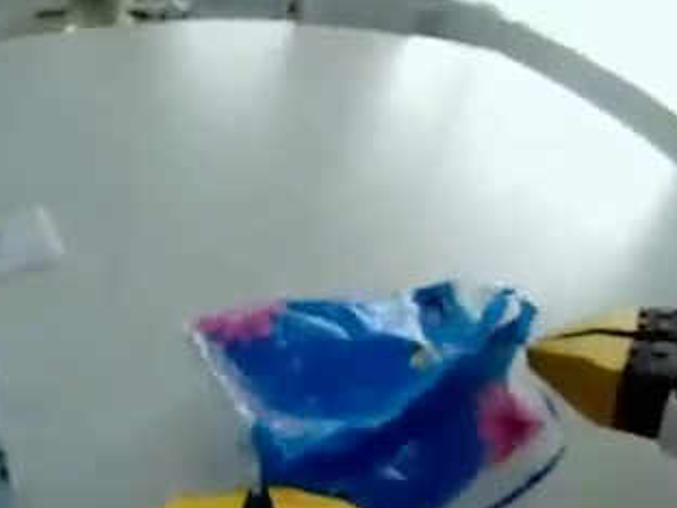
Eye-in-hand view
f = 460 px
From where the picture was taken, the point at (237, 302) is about 22 cm away.
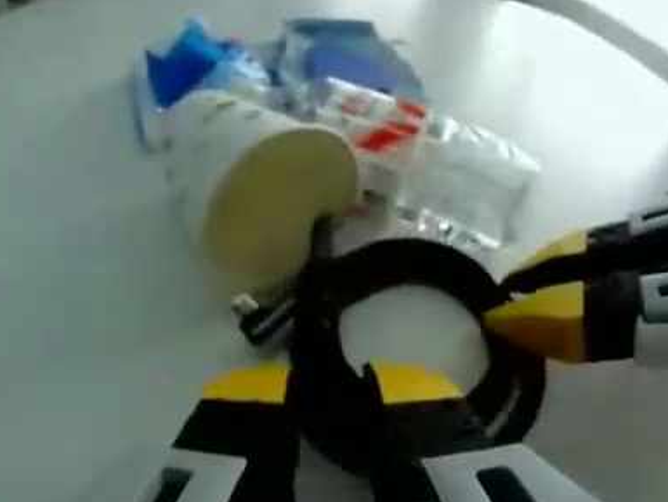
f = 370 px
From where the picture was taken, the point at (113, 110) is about 23 cm away.
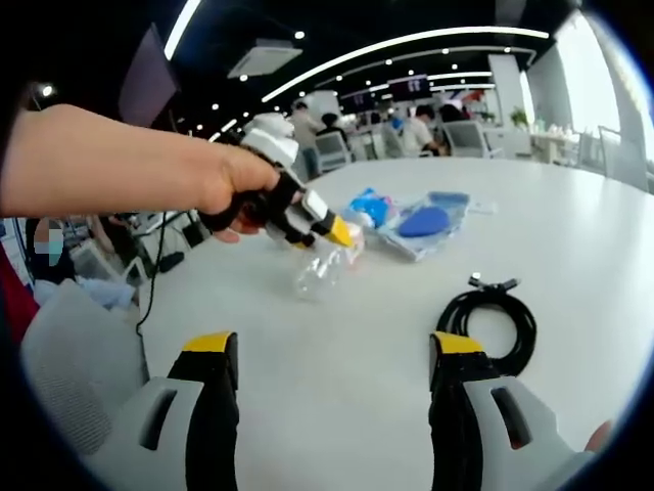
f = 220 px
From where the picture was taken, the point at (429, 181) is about 58 cm away.
